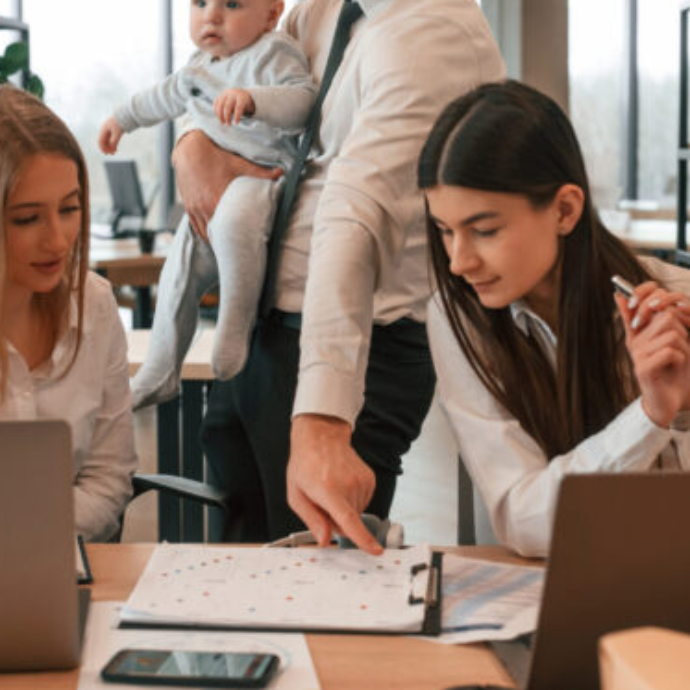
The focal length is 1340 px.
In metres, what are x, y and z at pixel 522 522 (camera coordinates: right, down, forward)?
(0.22, 0.22, 1.65)

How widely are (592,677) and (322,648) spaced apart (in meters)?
0.27

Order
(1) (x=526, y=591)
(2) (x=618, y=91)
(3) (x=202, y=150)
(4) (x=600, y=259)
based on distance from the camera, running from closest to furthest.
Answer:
(1) (x=526, y=591), (4) (x=600, y=259), (3) (x=202, y=150), (2) (x=618, y=91)

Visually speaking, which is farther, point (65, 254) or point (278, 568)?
point (65, 254)

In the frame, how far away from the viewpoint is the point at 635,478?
43.2 inches

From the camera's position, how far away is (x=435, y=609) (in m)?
1.41

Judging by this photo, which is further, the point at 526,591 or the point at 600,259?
the point at 600,259

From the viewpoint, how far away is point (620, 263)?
1.82 m

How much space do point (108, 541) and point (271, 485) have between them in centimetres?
27

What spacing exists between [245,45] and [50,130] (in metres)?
0.72

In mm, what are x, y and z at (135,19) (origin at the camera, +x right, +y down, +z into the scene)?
(-1611, -2508, 10133)

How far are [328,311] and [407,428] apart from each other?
388 millimetres

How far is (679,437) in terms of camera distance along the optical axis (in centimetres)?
160

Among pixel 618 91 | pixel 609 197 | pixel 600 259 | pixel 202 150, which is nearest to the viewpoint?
pixel 600 259

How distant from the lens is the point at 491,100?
5.63 feet

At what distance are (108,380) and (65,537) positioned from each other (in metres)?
0.90

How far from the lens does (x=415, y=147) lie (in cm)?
181

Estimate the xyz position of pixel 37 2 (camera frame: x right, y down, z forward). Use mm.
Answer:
(-2294, -2554, 9790)

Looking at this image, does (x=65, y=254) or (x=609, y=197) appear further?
(x=609, y=197)

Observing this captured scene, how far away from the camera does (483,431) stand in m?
1.76

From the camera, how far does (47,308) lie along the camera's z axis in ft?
6.57

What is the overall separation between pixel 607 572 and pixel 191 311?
144 centimetres

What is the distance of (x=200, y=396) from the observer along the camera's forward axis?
326cm
